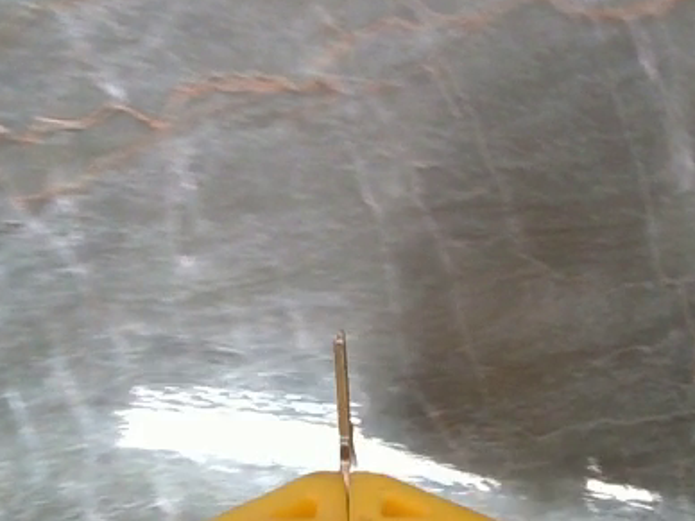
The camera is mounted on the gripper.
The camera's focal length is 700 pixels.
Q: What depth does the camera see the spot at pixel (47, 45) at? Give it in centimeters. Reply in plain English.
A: Roughly 11.8 cm from the viewpoint.
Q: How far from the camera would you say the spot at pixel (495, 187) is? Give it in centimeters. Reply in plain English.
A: Roughly 10.3 cm from the viewpoint.
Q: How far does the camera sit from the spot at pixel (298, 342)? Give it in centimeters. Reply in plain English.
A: Around 11.7 cm.
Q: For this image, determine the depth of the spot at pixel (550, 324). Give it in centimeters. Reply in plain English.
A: 10.5 cm from the camera.
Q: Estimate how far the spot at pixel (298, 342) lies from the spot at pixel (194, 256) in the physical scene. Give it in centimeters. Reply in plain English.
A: About 2.3 cm, straight-line.
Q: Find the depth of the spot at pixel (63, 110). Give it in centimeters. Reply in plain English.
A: It's about 12.0 cm away.
